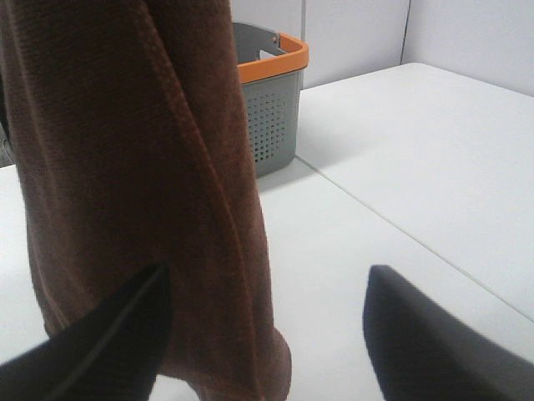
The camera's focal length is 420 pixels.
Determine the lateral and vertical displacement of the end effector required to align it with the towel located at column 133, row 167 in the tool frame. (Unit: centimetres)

To center the towel located at column 133, row 167 on the tool axis, the gripper moves 3.5 centimeters to the left and 3.8 centimeters up.

